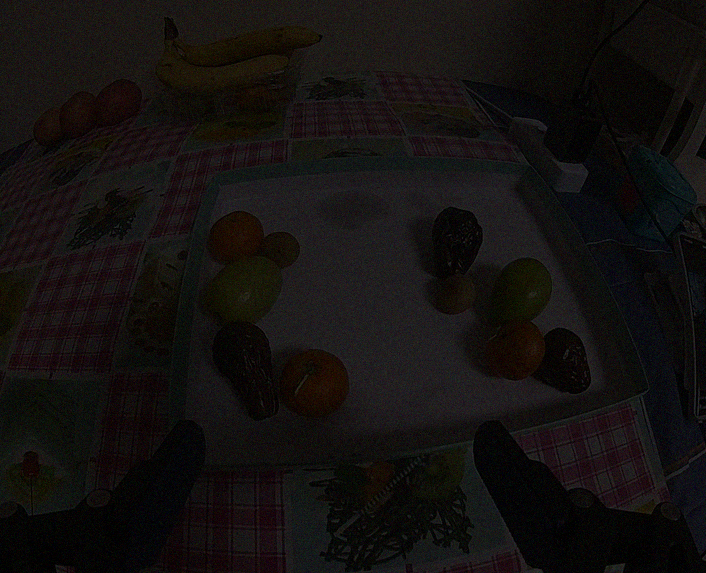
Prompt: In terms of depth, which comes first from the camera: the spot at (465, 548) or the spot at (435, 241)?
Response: the spot at (465, 548)

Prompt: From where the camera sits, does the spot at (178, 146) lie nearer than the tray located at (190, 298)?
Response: no

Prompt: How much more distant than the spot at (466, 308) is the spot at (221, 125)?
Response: roughly 156 mm

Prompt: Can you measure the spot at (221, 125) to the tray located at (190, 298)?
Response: roughly 270 mm

